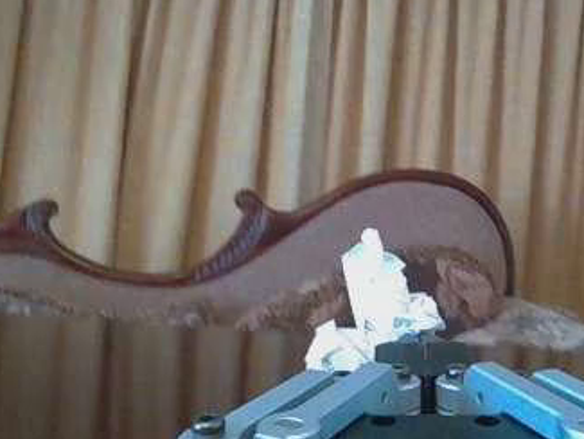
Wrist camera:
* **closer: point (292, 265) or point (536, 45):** point (292, 265)
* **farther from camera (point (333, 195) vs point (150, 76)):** point (150, 76)
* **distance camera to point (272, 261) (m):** 2.04
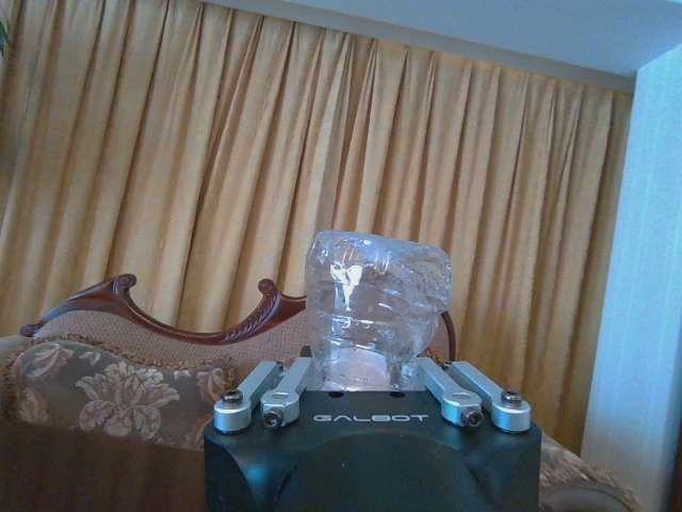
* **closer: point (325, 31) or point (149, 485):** point (149, 485)
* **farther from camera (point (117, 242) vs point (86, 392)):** point (117, 242)
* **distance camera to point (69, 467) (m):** 0.42
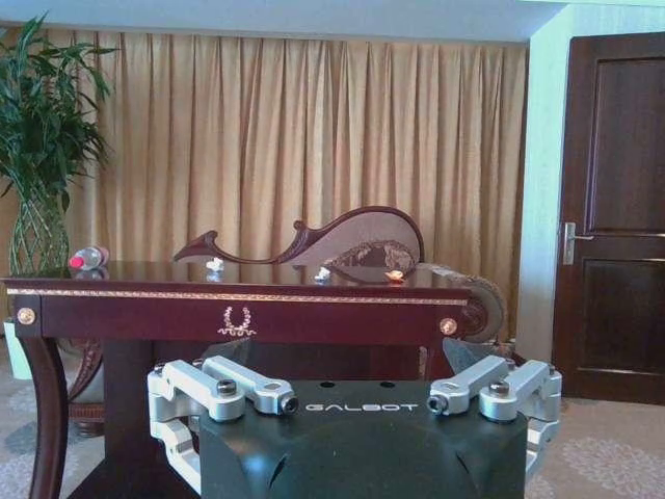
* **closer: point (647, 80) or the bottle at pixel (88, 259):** bottle at pixel (88, 259)
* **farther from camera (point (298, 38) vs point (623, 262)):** point (298, 38)
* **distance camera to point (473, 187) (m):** 3.15
